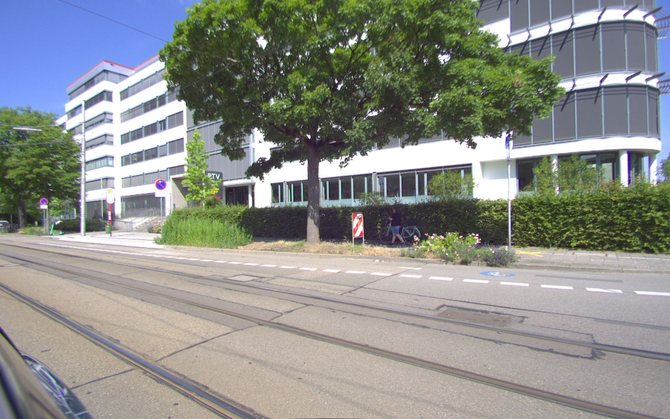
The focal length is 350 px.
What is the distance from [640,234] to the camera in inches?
396

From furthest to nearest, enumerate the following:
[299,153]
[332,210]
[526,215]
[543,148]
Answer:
1. [543,148]
2. [332,210]
3. [299,153]
4. [526,215]

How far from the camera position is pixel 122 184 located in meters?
50.9

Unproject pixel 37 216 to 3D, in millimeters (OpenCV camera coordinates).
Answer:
(-56571, 1513, 67376)

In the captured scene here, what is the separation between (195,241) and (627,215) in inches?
642

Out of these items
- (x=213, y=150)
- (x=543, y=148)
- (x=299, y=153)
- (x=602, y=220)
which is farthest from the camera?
(x=213, y=150)

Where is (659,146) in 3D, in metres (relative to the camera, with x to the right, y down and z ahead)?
(16.38, -2.98, 17.32)

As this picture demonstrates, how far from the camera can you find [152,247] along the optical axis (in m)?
18.1

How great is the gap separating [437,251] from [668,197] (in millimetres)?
6356

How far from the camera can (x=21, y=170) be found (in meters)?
31.3

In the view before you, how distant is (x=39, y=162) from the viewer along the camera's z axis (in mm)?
32524

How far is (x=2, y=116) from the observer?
33829 mm

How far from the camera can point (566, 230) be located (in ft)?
37.0

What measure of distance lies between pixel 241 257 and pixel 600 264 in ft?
33.7

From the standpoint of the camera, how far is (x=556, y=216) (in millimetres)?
11327

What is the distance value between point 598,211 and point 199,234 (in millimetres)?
15384

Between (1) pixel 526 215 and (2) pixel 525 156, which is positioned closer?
(1) pixel 526 215

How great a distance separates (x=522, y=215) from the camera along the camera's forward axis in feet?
38.2

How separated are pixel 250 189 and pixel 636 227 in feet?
94.6

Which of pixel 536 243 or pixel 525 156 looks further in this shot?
pixel 525 156

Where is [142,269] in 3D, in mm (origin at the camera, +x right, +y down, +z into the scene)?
(-5216, 1663, 9698)

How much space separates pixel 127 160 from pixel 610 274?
55.4 m

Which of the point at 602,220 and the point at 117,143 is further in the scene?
the point at 117,143
